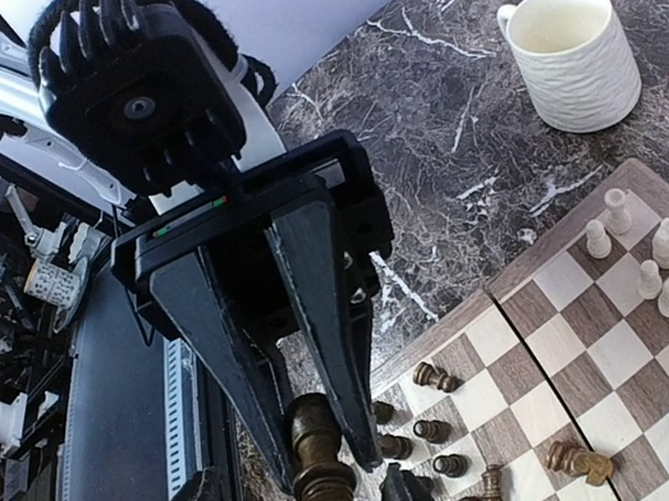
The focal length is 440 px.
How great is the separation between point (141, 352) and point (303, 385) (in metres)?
0.36

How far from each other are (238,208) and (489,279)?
0.24 metres

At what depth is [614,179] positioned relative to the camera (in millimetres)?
258

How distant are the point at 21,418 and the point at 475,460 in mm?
1112

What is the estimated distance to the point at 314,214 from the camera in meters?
0.13

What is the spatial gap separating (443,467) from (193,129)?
21.7 cm

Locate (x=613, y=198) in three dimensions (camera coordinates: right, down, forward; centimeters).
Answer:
(17.0, -3.3, 22.9)

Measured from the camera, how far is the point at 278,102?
697 mm

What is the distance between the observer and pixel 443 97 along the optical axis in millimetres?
444

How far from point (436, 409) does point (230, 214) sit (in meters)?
0.20

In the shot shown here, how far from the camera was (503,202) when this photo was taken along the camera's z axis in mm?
341

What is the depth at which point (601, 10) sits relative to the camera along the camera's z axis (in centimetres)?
26.3

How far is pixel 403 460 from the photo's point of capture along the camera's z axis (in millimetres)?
268

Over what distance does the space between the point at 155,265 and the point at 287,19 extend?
0.66 meters

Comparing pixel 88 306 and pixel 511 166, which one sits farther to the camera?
pixel 88 306

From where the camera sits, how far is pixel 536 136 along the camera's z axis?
0.34m

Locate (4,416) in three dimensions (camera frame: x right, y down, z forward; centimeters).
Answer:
(-83.1, 41.6, 82.9)

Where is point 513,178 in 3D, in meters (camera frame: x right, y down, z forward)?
(0.150, -0.061, 0.344)

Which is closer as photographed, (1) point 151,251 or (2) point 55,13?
(2) point 55,13

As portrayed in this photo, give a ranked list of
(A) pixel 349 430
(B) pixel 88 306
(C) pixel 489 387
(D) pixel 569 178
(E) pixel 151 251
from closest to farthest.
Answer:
(A) pixel 349 430, (E) pixel 151 251, (C) pixel 489 387, (D) pixel 569 178, (B) pixel 88 306

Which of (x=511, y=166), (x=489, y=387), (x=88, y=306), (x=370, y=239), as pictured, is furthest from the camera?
(x=88, y=306)

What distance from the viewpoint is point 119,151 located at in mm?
100

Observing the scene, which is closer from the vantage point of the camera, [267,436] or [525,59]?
[267,436]
